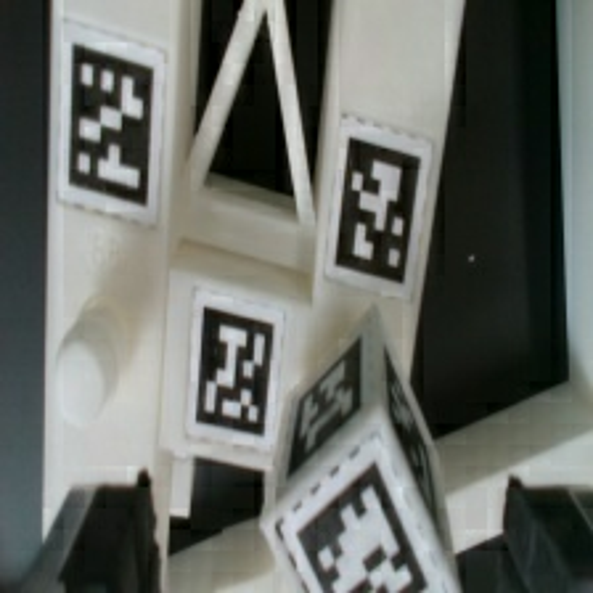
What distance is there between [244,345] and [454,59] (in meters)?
0.070

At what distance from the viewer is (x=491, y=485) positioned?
202 millimetres

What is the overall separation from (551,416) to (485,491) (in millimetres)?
49

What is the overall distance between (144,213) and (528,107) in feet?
0.618

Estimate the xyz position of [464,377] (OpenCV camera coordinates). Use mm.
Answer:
(90, 26, 230)

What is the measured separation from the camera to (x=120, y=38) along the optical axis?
102mm

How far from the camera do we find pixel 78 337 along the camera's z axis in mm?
99

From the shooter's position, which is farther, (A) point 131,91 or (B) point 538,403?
(B) point 538,403

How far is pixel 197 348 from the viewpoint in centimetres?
11.6

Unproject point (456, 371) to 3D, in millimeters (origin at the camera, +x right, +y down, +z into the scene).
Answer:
(85, 25, 230)

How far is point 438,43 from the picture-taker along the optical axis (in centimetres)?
10.8

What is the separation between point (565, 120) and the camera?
0.210 meters

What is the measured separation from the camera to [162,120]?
10.6 cm

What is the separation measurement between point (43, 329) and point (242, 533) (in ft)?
0.390

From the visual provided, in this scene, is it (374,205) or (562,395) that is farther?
(562,395)

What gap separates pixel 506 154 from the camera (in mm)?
212

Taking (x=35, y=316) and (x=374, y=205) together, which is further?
(x=35, y=316)

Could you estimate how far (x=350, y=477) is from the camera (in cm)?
8.5

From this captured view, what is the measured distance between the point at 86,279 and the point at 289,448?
0.060m

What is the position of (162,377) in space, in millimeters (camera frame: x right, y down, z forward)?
(-38, 13, 116)

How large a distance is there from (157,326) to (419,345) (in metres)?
0.152
